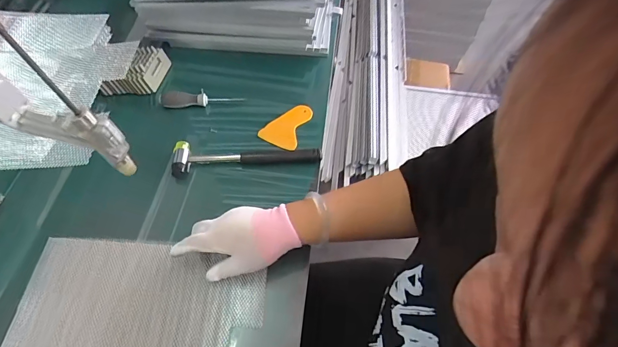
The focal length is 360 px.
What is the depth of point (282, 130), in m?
0.637
